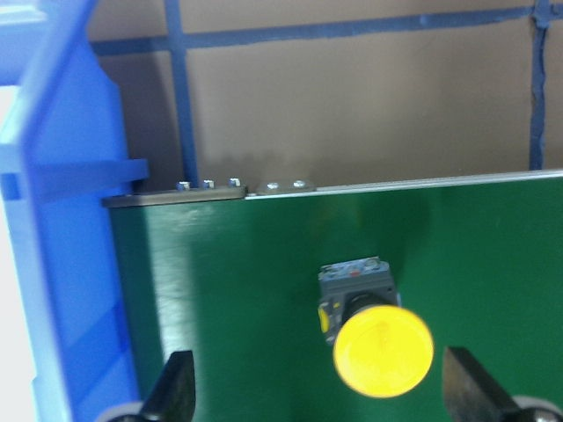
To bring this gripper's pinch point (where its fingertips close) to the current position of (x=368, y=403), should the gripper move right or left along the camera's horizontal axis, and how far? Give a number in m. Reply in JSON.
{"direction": "right", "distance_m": 0.037}

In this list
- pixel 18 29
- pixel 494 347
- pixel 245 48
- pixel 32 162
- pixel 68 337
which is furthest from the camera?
pixel 245 48

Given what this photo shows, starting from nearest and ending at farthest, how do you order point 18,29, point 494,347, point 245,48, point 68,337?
point 68,337, point 18,29, point 494,347, point 245,48

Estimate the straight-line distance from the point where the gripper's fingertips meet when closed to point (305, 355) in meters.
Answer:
0.081

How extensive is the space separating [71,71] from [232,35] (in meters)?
0.115

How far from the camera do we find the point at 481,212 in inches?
8.78

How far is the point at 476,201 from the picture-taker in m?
0.222

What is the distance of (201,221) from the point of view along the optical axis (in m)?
0.224

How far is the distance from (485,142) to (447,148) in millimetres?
27

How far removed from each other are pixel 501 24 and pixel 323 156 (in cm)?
14.8

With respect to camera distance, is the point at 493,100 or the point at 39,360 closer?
the point at 39,360

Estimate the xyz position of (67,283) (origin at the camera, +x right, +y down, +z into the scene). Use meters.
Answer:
(-0.096, 0.031, 0.180)

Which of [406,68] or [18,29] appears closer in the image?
[18,29]

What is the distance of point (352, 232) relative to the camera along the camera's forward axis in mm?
226

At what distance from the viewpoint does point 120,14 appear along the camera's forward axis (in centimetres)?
27.5

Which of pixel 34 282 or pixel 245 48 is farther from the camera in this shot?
pixel 245 48

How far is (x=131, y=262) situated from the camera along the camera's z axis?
0.226 meters

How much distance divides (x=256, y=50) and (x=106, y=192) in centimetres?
13.7

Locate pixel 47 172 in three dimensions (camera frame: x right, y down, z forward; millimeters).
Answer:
(-99, -17, 170)

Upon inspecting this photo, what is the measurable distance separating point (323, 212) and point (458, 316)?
100 mm

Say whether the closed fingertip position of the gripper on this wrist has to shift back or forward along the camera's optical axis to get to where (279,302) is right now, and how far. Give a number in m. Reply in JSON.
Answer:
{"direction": "forward", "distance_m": 0.072}

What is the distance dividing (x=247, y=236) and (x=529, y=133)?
212 mm

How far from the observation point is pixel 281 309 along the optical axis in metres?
0.233

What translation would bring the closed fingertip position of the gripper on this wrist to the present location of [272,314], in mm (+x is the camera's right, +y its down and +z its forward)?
(-19, 1, 73)

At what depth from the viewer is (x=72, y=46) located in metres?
0.195

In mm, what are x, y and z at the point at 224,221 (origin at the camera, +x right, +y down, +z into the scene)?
(-32, 5, 224)

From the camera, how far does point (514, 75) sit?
0.279m
